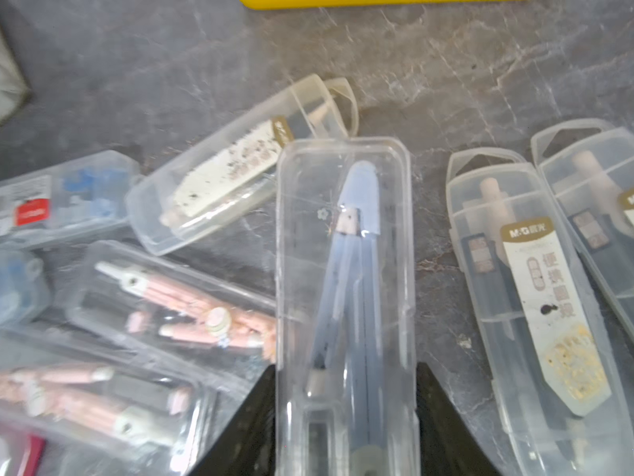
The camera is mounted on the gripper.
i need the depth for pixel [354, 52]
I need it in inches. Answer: About 6.2 inches.
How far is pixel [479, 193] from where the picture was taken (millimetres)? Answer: Its depth is about 127 millimetres.
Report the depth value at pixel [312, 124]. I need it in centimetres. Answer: Pixel [312, 124] sits about 14.2 centimetres away.
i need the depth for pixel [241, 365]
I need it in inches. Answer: Estimated at 5.8 inches.
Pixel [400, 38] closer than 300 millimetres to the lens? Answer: yep
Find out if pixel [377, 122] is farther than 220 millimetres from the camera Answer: nope
